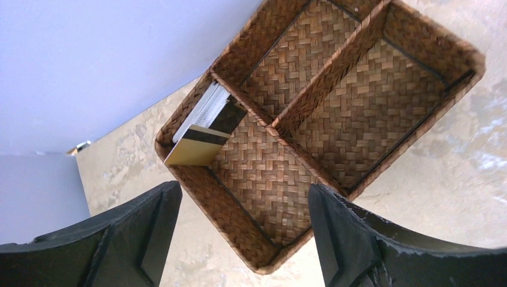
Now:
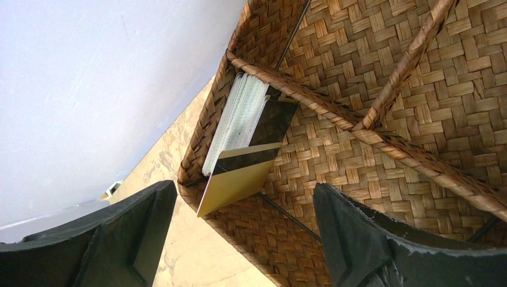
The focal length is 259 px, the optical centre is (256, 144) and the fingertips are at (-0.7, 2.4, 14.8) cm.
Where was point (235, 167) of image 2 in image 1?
[197, 139]
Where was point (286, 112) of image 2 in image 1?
[238, 116]
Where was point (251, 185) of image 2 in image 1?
[204, 157]
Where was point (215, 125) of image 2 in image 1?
[190, 110]
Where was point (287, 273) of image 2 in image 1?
[212, 210]
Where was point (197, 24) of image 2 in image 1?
[194, 43]
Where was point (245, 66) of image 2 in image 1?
[219, 79]
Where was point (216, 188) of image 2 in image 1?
[182, 148]
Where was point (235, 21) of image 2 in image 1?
[219, 52]
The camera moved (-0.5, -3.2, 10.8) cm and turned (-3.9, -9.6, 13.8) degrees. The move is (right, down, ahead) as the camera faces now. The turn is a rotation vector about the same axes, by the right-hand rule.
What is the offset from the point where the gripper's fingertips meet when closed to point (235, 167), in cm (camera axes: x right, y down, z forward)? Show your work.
In image 1: (197, 139)
Lens distortion: small
With the camera's turn undone = (197, 139) rotated by (3.9, 9.6, -13.8) degrees = (239, 131)
Shift in y = 131 - 167 = -36 px
Pixels from centre = 131 - 144 = -13 px
Depth = (focal length * move down - pixels from centre * move ahead) / shift = (259 * (-3.2) - (-13) * 10.8) / (-36) = (-828.8 - (-140.4)) / (-36) = -688.4 / (-36) = 19.1 cm
Right of the camera = (x - centre x) * depth / focal length = (235 - 256) * 19.1 / 259 = -1.5 cm
Down from the camera = (y - centre y) * depth / focal length = (167 - 144) * 19.1 / 259 = 1.7 cm
Offset = (right, down, depth) - fingertips = (-1.5, 1.7, 19.1) - (-0.7, 2.4, 14.8) = (-0.8, -0.7, 4.3) cm
Is that point where the fingertips would close? no
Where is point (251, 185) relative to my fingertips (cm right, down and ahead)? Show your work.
In image 1: (204, 157)
Lens distortion: small
With the camera's turn undone = (204, 157) rotated by (3.9, 9.6, -13.8) degrees = (250, 146)
Shift in y = 146 - 185 = -39 px
Pixels from centre = 146 - 144 = 2 px
Depth = (focal length * move down - pixels from centre * move ahead) / shift = (259 * (-3.2) - 2 * 10.8) / (-39) = (-828.8 - 21.6) / (-39) = -850.4 / (-39) = 21.8 cm
Right of the camera = (x - centre x) * depth / focal length = (251 - 256) * 21.8 / 259 = -0.4 cm
Down from the camera = (y - centre y) * depth / focal length = (185 - 144) * 21.8 / 259 = 3.5 cm
Offset = (right, down, depth) - fingertips = (-0.4, 3.5, 21.8) - (-0.7, 2.4, 14.8) = (0.3, 1.1, 7.0) cm
Is that point where the fingertips would close? no
